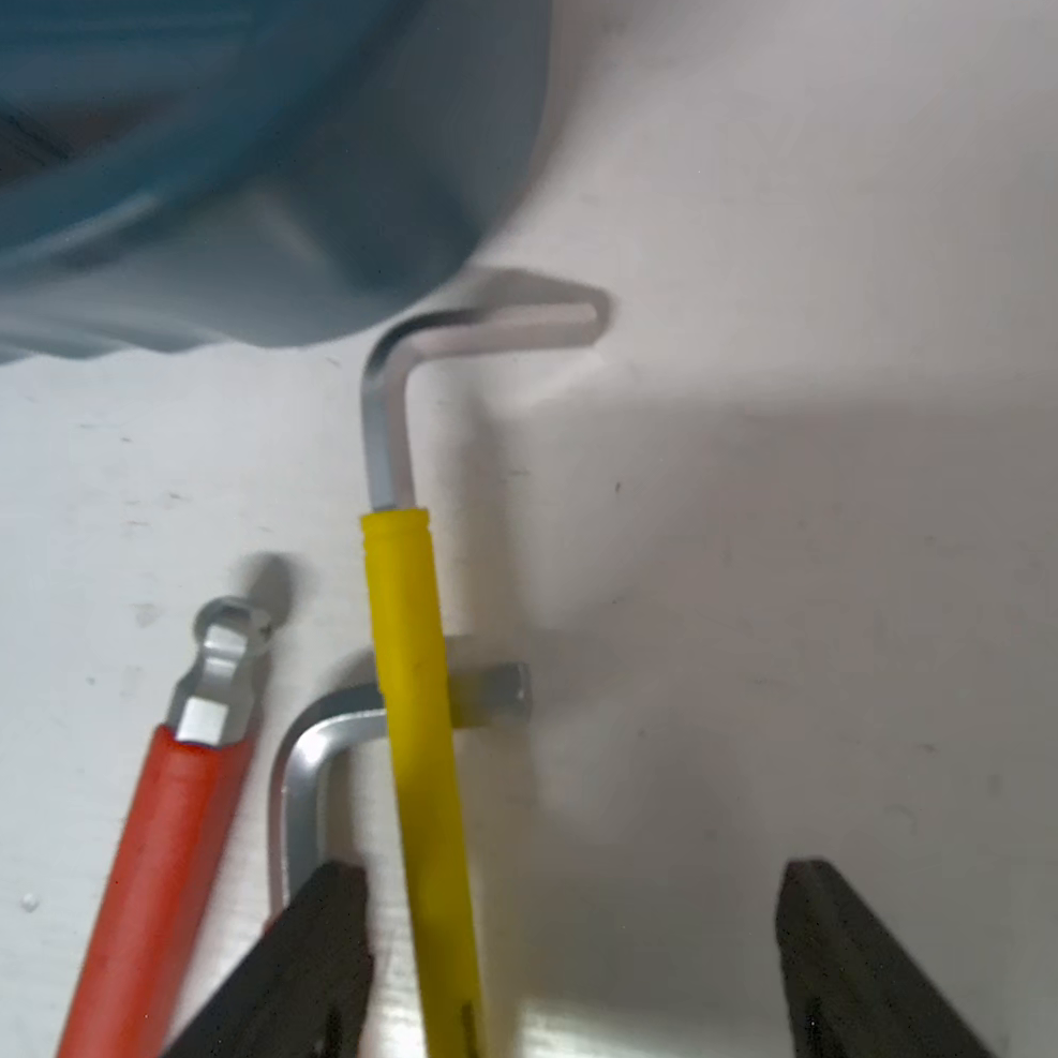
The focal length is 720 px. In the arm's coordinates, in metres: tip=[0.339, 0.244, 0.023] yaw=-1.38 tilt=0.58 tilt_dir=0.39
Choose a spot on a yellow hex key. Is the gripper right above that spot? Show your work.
Yellow hex key: at (447, 333)
Spot straight below the gripper: (583, 855)
Offset right in the image ~ -0.021 m
Offset up in the image ~ 0.075 m
Image right, in the arm's axes = (cos(yaw), sin(yaw)) = (cos(-1.38), sin(-1.38)) = (0.190, -0.982)
Image up, in the arm's axes = (-sin(yaw), cos(yaw)) = (0.982, 0.190)
Move = offset right * image right + offset up * image up = -0.021 * (0.190, -0.982) + 0.075 * (0.982, 0.190) = (0.070, 0.035) m
New position = tip + move = (0.339, 0.244) + (0.070, 0.035) = (0.409, 0.279) m
Distance to move = sqrt(0.070**2 + 0.035**2) = 0.078 m
Lined up (within 0.02 m)? 0.078 >= 0.02, so no
